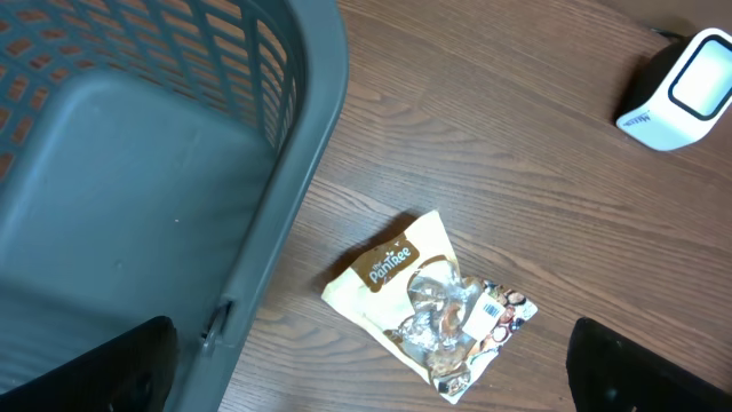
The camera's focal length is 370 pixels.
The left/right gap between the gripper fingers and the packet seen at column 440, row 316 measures 0.08 m to the right.
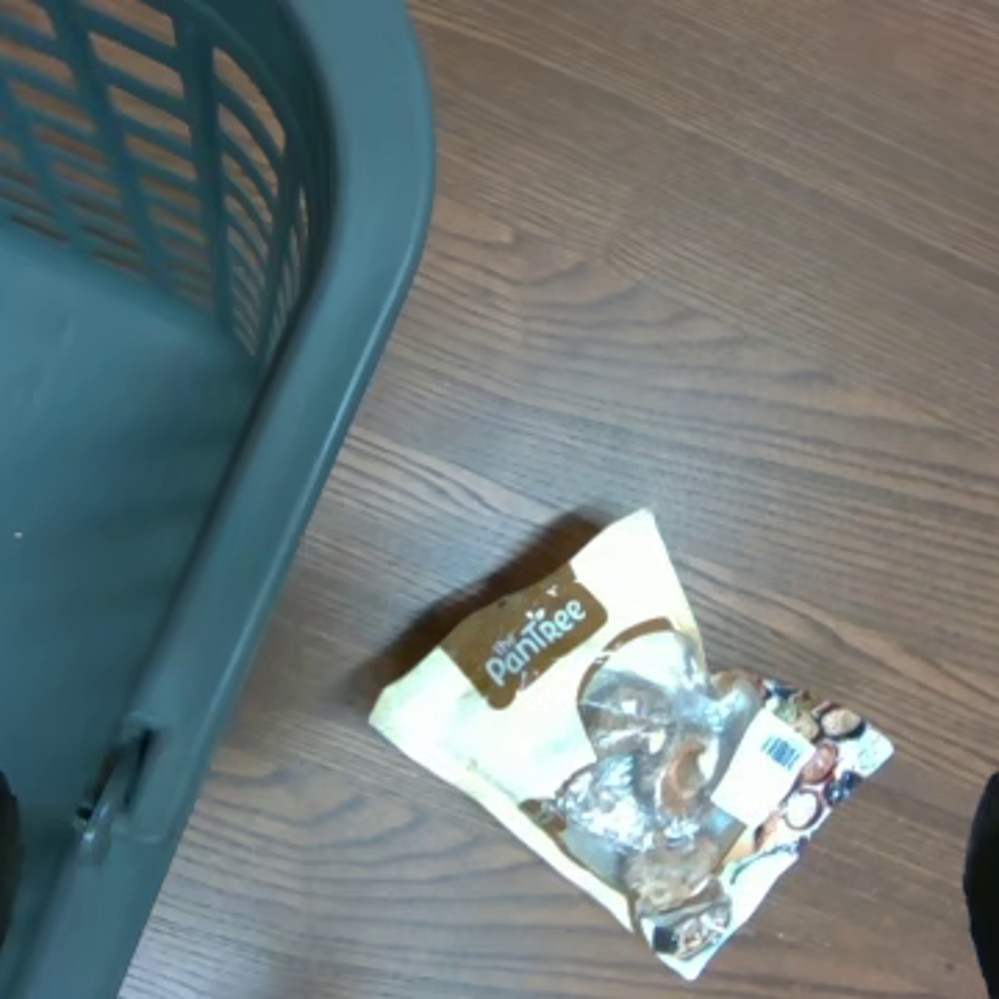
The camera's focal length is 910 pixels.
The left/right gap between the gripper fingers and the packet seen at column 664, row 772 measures 0.08 m to the right.
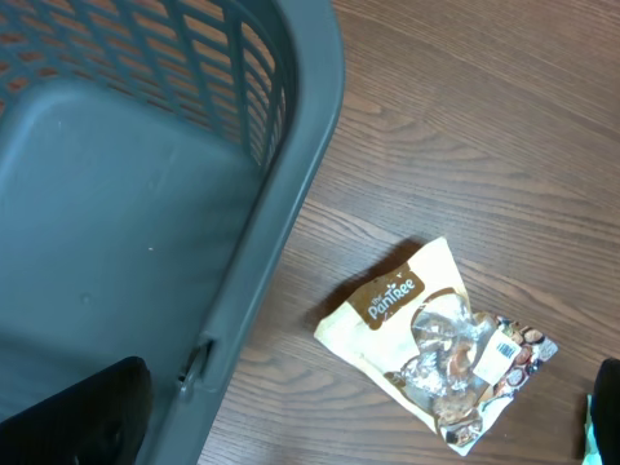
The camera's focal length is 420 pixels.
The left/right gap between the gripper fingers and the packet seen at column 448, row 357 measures 0.08 m to the right.
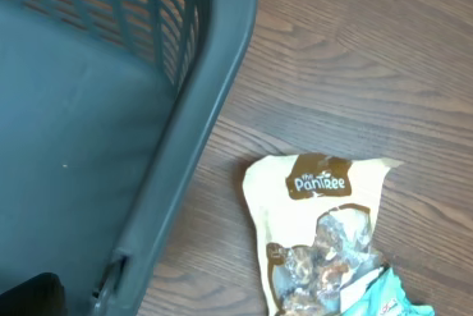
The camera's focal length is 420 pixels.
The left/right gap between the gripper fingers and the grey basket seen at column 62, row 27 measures 0.20 m to the left.
